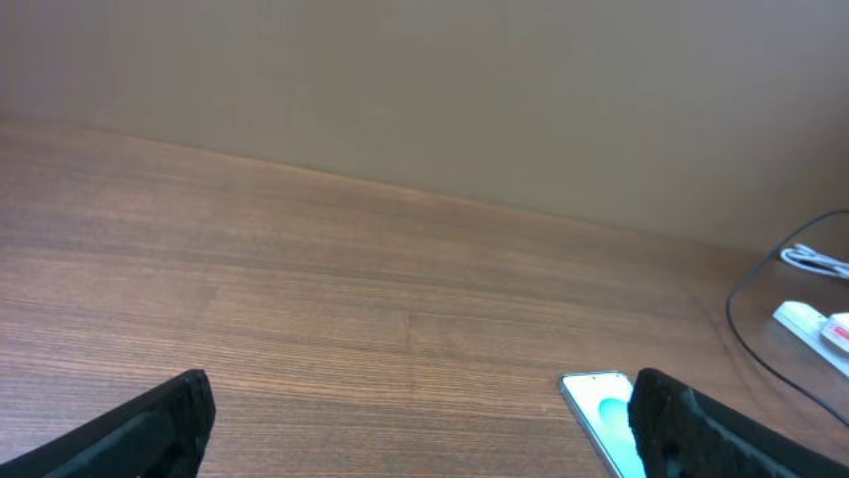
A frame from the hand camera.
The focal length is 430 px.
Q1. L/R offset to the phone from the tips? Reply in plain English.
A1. About 14.4 cm to the right.

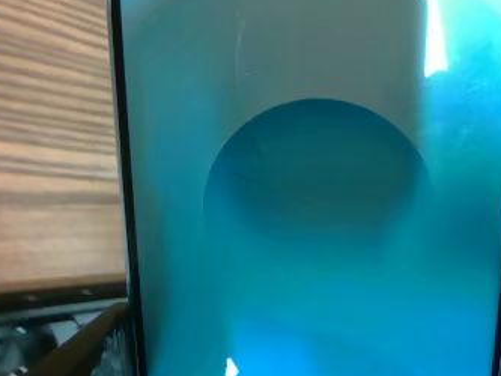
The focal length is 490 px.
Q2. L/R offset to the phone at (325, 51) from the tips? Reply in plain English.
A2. About 0.2 cm to the right.

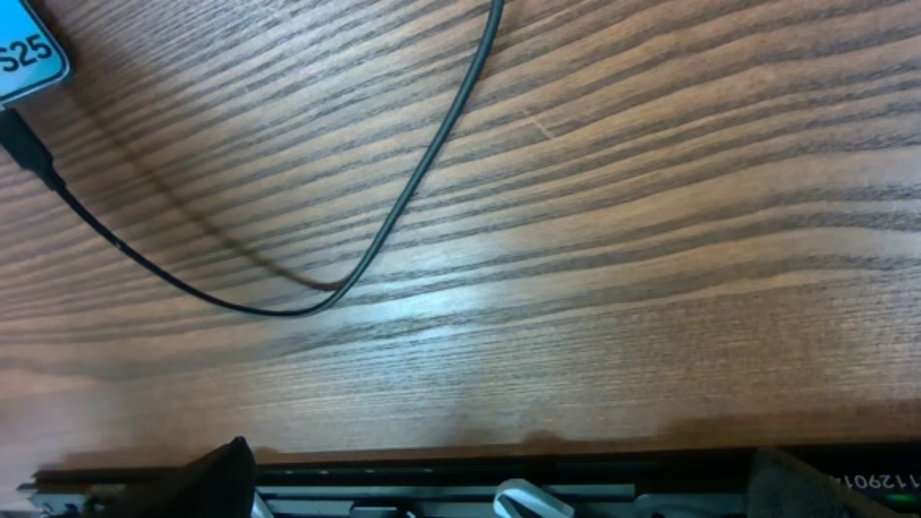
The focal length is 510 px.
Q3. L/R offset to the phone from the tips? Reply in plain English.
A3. About 19.0 cm to the left.

